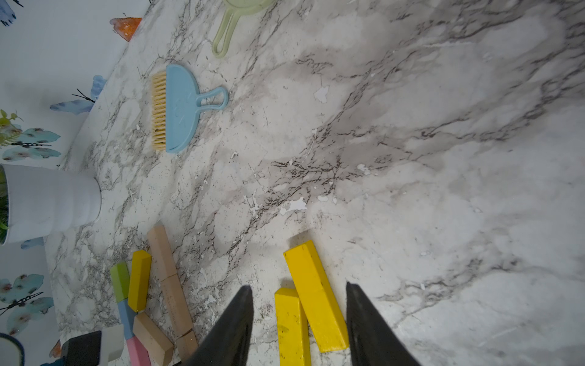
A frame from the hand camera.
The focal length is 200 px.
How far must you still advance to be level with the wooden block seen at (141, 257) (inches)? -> Approximately 7.2 in.
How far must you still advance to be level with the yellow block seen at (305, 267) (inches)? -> Approximately 3.2 in.
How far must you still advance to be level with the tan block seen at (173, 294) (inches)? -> Approximately 5.3 in.
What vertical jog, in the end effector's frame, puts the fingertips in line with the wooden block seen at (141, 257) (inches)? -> Down 6.5 in.
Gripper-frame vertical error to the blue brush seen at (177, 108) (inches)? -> Up 1.7 in.
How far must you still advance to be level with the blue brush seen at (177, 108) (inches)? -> Approximately 9.8 in.
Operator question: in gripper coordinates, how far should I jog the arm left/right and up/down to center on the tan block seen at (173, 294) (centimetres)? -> Left 17.7 cm / down 18.1 cm.
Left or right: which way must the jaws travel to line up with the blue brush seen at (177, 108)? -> Left.
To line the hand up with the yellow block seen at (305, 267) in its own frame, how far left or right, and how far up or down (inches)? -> Right 0.4 in / down 2.7 in.
